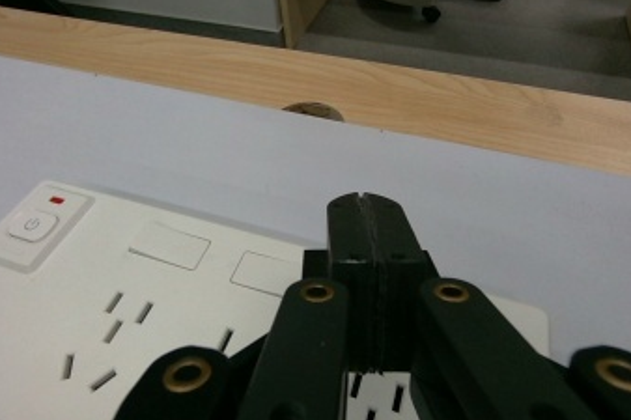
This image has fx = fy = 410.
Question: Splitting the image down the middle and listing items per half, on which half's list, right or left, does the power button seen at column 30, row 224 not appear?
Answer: Right.

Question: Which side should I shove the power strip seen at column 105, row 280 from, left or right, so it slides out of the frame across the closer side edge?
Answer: Right.

